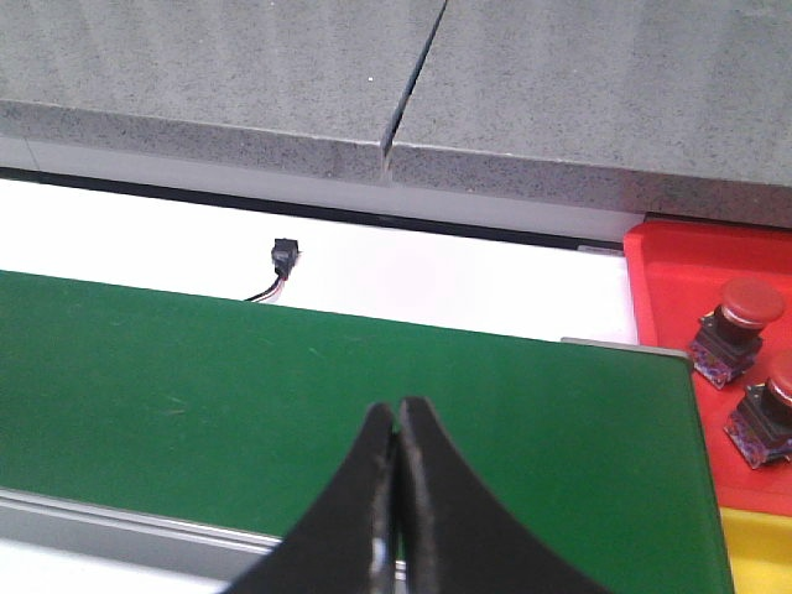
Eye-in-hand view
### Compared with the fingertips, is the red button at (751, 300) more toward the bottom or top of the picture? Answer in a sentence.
The red button at (751, 300) is nearer the top of the picture than the fingertips.

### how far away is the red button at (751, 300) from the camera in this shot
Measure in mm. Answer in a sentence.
The red button at (751, 300) lies at roughly 394 millimetres from the camera.

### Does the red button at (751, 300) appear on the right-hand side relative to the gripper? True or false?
True

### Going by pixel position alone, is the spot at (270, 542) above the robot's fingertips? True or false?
False.

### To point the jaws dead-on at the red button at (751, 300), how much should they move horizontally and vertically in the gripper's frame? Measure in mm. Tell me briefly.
Go 225 millimetres to the right and 78 millimetres down.

